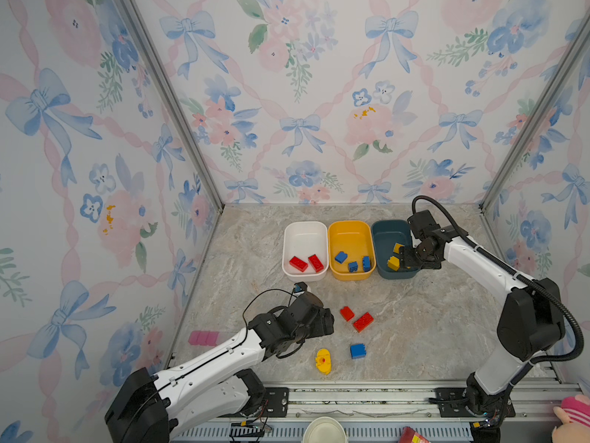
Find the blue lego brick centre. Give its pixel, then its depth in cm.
(358, 351), 84.3 cm
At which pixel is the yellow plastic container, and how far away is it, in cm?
(352, 250), 106.2 cm
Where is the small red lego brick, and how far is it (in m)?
(347, 314), 0.913 m
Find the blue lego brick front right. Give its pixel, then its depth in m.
(342, 256), 1.049 m
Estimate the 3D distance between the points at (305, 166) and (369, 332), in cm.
67.3
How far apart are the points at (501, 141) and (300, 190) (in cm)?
80.7
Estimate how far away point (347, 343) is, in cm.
86.1
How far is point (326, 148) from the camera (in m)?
1.05
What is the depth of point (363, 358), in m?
0.83
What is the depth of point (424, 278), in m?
1.00
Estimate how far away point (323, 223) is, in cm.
107.9
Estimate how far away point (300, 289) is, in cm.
75.2
